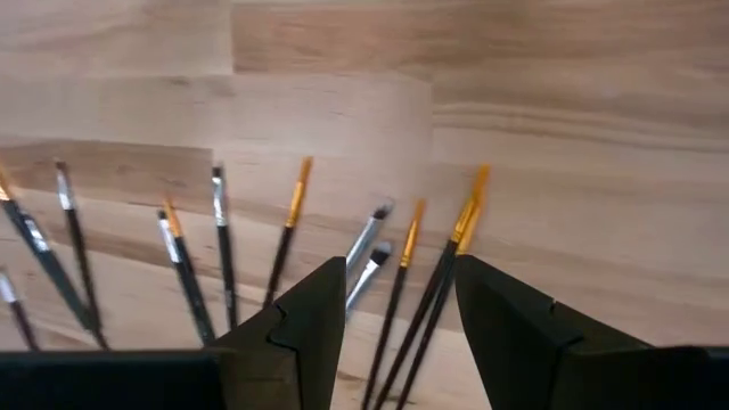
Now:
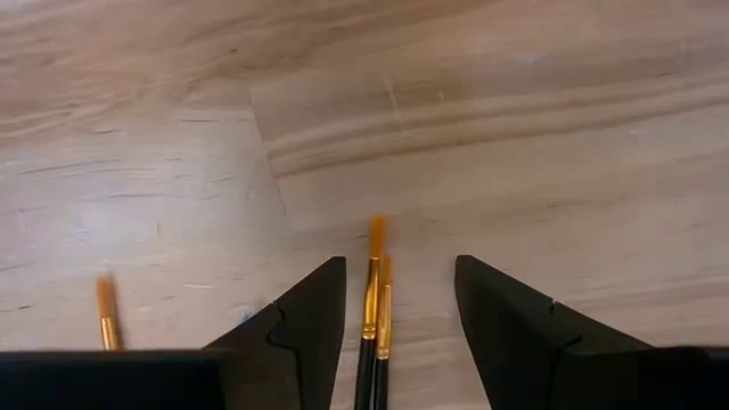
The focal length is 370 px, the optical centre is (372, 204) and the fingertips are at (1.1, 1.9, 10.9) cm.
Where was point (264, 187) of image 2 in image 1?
[423, 130]
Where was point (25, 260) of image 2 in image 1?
[269, 136]
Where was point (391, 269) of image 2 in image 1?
[483, 199]
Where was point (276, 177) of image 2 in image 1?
[433, 126]
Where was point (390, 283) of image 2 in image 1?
[480, 208]
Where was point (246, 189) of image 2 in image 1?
[412, 129]
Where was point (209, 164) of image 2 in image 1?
[395, 108]
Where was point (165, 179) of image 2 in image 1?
[367, 110]
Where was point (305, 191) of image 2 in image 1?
[447, 139]
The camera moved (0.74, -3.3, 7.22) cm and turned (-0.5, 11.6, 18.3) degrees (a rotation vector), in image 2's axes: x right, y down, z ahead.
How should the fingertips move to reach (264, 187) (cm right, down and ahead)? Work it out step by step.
Same point in image 1: (423, 130)
Lens distortion: small
Without the rotation = (423, 130) rotated by (0.5, -11.6, -18.3) degrees = (323, 126)
Disparity in y = 126 − 187 = -61 px
Pixels from centre = 126 − 204 = -78 px
Depth = (focal length × move down − pixels from centre × move ahead) ÷ disparity = (370 × (-3.3) − (-78) × 7.22) ÷ (-61) = (-1221 − (-563.16)) ÷ (-61) = -657.84 ÷ (-61) = 10.8 cm
Right of the camera = (x − centre x) × depth ÷ focal length = (264 − 372) × 10.8 ÷ 370 = -3.2 cm
Down from the camera = (y − centre y) × depth ÷ focal length = (187 − 204) × 10.8 ÷ 370 = -0.5 cm
Offset = (right, down, depth) − fingertips = (-3.2, -0.5, 10.8) − (1.1, 1.9, 10.9) = (-4.3, -2.4, -0.1) cm
Between the fingers? no
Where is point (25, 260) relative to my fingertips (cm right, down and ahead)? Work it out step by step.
Same point in image 1: (269, 136)
Lens distortion: small
Without the rotation = (269, 136) rotated by (0.5, -11.6, -18.3) degrees = (164, 178)
Disparity in x = 164 − 25 = 139 px
Pixels from centre = 164 − 372 = -208 px
Depth = (focal length × move right − pixels from centre × move ahead) ÷ disparity = (370 × 0.74 − (-208) × 7.22) ÷ 139 = (273.8 − (-1501.76)) ÷ 139 = 1775.56 ÷ 139 = 12.8 cm
Right of the camera ≈ -12.2 cm
Down from the camera ≈ 2.0 cm
Offset = (right, down, depth) − fingertips = (-12.2, 2.0, 12.8) − (1.1, 1.9, 10.9) = (-13.3, 0.1, 1.9) cm
Between the fingers? no
